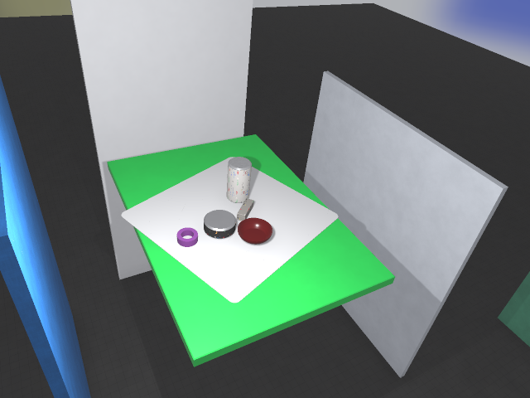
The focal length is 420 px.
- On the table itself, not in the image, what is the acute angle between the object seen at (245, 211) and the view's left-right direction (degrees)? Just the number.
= 72
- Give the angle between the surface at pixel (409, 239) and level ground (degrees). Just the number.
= 90
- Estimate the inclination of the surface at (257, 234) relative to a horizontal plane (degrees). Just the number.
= 1
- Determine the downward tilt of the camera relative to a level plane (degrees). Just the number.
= 38
